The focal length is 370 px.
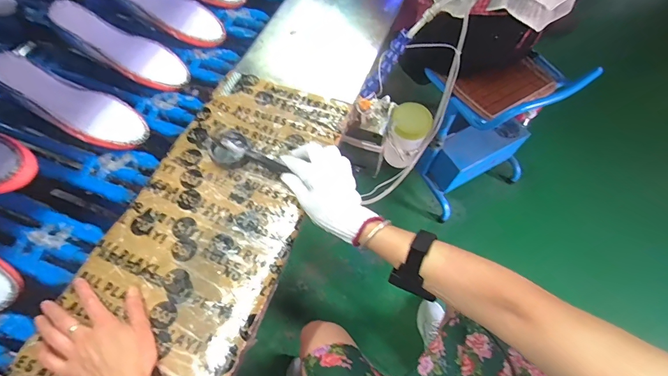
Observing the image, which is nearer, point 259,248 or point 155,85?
point 259,248

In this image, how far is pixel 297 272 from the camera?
47.76 inches

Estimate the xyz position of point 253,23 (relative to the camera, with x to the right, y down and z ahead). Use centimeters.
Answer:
(-17.6, -36.1, 80.8)

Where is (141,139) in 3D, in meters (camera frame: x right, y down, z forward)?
(-0.328, -0.083, 0.634)

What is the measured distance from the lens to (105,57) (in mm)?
652

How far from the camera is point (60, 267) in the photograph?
536mm

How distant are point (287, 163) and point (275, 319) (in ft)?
2.43

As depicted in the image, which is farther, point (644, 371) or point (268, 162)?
point (268, 162)

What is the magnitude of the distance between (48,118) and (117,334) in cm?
37.4

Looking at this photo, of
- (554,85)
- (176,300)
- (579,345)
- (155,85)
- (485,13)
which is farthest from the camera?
(554,85)

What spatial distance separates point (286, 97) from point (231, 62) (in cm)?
17.9

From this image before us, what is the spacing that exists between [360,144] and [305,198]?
25.5cm

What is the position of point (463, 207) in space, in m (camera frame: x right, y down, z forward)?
(0.513, 0.078, 1.470)

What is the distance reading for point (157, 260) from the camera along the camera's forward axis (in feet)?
1.69

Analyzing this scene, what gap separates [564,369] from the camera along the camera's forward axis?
329 millimetres

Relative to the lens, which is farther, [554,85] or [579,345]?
[554,85]

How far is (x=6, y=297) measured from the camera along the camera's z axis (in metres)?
0.50

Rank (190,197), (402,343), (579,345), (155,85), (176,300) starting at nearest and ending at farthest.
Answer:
(579,345) < (176,300) < (190,197) < (155,85) < (402,343)

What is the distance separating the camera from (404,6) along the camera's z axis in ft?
3.26

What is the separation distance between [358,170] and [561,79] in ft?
2.37

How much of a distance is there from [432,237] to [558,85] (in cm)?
86.2

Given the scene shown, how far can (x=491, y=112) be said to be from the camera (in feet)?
3.42

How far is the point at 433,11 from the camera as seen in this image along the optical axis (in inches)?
21.76
